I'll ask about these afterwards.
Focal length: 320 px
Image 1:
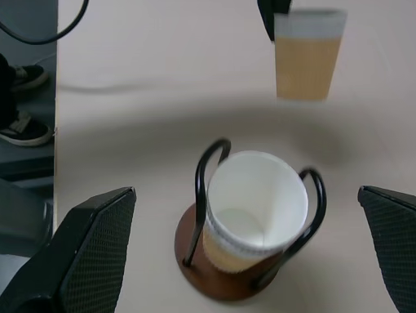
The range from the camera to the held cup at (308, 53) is 297 millimetres.
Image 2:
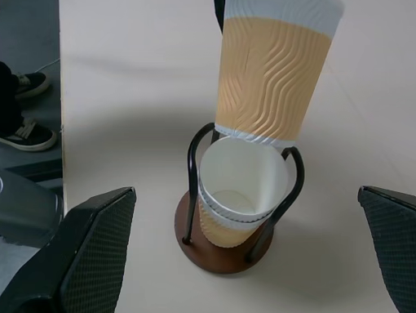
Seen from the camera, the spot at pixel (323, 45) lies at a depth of 184 millimetres.
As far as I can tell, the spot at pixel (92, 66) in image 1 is 421 millimetres from the camera.
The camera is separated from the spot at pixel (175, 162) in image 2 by 375 millimetres.
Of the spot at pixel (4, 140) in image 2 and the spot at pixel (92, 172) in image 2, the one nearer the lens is the spot at pixel (92, 172) in image 2.
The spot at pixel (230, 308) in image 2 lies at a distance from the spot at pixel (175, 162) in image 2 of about 167 millimetres.
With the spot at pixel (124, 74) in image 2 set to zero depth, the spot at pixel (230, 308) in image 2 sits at -152 millimetres.
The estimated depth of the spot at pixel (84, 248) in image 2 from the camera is 66 millimetres.
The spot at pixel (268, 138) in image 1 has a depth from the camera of 384 millimetres.
